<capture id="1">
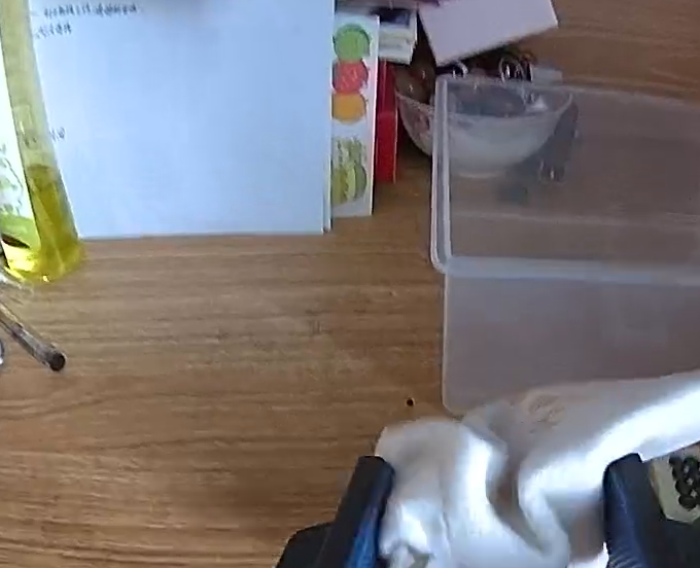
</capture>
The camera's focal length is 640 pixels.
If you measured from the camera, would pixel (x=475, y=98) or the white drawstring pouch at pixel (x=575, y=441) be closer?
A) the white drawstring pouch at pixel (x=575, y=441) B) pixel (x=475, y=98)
A

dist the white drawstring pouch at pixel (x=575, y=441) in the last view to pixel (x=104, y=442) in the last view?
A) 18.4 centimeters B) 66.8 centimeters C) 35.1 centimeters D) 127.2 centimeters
A

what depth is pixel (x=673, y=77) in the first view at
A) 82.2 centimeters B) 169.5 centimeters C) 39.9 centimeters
C

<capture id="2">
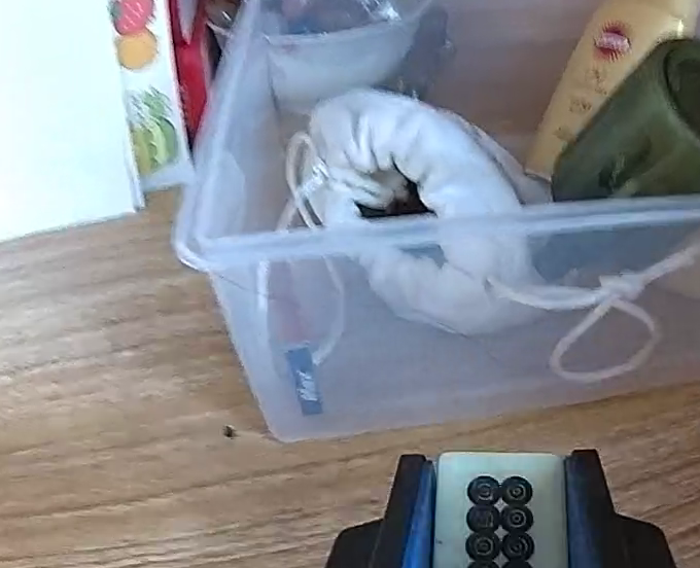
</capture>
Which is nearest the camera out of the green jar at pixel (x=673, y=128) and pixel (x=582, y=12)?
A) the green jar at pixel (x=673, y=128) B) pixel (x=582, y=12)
A

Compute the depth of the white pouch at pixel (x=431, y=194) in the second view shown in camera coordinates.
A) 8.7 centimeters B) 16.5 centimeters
B

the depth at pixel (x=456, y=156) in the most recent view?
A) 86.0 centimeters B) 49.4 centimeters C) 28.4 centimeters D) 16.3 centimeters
D

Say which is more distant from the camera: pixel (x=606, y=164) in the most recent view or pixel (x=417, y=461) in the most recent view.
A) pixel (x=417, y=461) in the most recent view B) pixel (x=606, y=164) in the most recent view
B

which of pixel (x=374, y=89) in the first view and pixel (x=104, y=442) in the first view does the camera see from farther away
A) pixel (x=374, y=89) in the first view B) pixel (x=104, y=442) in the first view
A

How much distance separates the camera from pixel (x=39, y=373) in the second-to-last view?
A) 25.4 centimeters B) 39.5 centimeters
A

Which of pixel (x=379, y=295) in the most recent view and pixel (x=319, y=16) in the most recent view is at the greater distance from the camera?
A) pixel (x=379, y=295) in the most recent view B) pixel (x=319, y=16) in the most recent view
B

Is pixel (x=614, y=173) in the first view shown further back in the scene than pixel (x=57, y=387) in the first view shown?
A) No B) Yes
B

